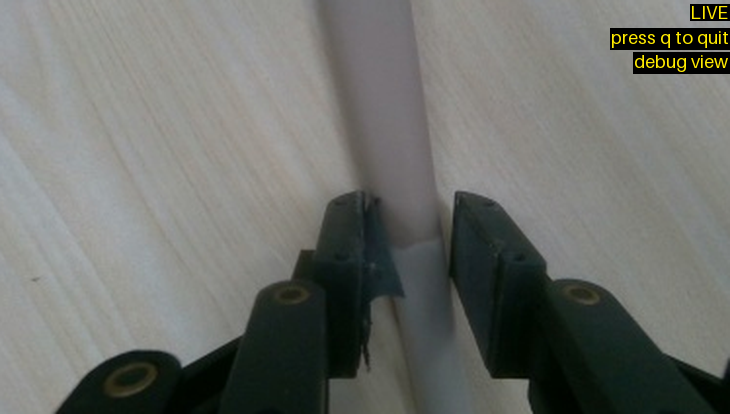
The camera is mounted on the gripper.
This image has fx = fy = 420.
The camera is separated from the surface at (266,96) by 0.115m.
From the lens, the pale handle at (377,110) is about 0.105m away.
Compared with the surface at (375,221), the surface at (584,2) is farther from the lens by 0.027m.
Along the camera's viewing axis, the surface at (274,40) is 0.116m out.
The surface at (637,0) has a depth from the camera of 0.118m.
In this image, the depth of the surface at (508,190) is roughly 0.116m.
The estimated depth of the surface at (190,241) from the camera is 0.113m.
